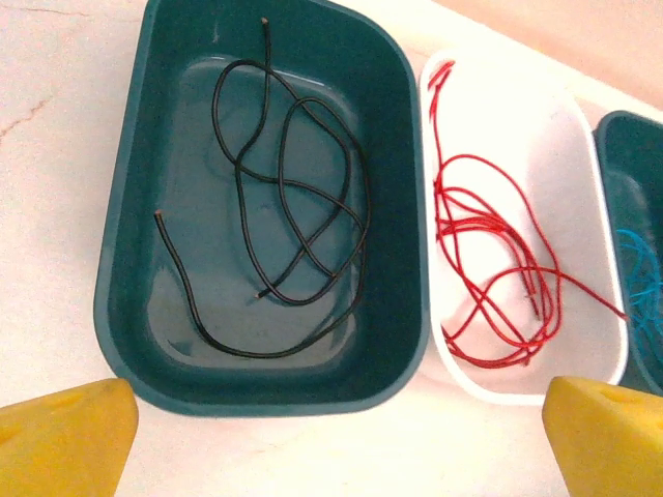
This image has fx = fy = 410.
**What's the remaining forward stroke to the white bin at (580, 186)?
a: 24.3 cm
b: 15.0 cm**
a

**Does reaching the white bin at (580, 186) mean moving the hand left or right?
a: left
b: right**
b

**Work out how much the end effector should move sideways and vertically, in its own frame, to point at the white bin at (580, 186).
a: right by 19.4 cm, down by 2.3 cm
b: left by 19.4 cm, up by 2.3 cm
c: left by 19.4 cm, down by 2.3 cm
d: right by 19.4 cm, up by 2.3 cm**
a

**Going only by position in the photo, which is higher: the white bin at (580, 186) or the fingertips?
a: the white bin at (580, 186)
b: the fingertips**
a

